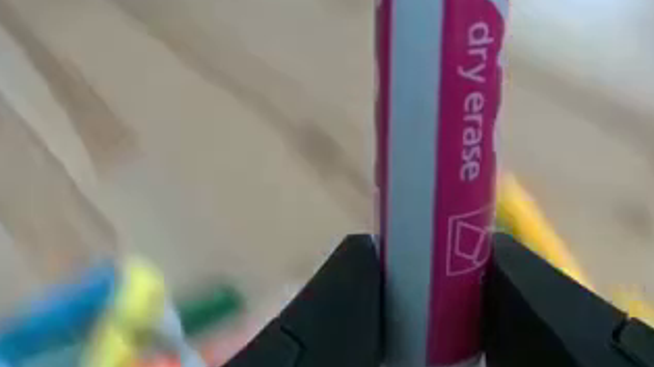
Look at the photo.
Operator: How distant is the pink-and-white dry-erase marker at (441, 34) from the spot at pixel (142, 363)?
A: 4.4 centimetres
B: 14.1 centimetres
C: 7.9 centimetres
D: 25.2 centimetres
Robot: D
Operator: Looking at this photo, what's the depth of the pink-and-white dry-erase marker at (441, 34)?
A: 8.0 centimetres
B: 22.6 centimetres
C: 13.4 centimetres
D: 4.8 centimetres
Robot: A
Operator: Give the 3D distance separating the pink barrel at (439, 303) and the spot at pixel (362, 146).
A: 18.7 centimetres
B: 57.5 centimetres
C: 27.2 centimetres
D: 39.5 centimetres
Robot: C
